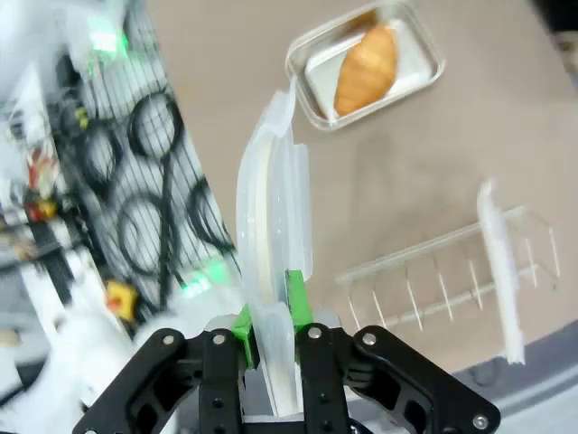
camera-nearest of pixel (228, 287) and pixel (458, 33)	Pixel (458, 33).
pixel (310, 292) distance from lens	508 mm.
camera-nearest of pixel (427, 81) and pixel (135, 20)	Pixel (427, 81).
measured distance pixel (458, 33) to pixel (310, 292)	452 mm.
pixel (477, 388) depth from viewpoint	1262 mm.
